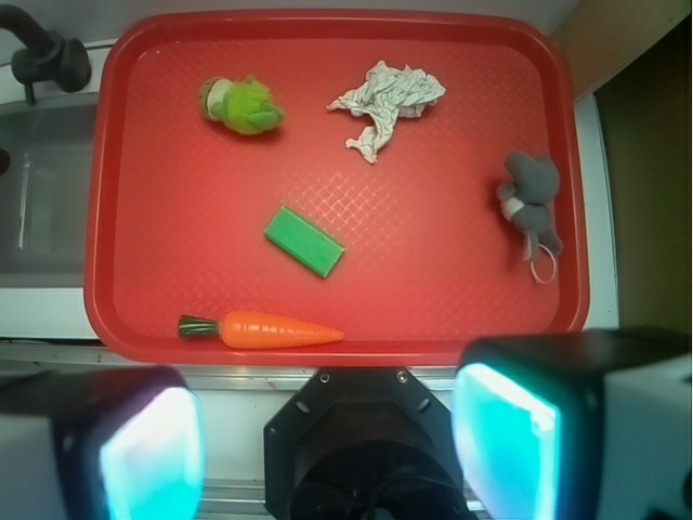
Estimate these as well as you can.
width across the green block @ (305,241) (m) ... 0.03
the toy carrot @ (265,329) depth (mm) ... 276
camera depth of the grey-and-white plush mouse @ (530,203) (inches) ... 11
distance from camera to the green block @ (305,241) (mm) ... 284
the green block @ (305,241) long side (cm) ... 6
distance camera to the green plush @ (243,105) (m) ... 0.27
